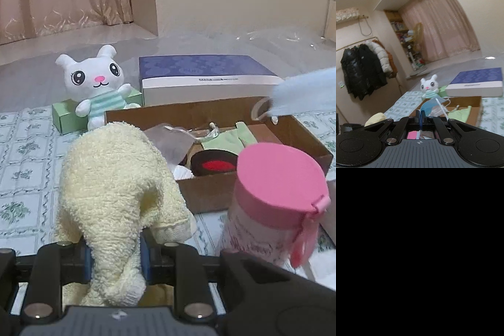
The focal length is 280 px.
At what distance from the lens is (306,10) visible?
1425mm

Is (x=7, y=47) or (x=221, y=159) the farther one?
(x=7, y=47)

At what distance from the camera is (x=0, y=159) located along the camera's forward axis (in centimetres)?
45.5

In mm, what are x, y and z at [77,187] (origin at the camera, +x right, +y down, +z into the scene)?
(-41, 9, 121)

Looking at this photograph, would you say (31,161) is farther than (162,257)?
Yes

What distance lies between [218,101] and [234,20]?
1131 millimetres

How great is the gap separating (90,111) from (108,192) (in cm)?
41.3

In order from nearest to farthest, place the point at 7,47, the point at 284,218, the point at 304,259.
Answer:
the point at 284,218 < the point at 304,259 < the point at 7,47

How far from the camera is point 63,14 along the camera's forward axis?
1686 millimetres

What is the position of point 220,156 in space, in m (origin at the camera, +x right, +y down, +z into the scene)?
(0.089, -0.019, 0.455)

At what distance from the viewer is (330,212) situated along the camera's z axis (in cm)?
32.5

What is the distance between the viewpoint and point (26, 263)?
83 millimetres

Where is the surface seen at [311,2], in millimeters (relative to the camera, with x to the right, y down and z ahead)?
(1017, -1072, 1397)

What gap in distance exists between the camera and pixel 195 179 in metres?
0.33

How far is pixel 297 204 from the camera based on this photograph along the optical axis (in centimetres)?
20.4

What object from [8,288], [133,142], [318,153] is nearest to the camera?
[8,288]

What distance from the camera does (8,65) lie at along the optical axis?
1024mm

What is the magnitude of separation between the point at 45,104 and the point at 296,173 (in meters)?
0.62

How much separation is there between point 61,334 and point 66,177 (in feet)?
0.29

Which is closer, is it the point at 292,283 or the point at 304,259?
the point at 292,283

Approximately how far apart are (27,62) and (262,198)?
1.16 m

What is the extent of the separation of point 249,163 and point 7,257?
0.698ft

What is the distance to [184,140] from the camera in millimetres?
477
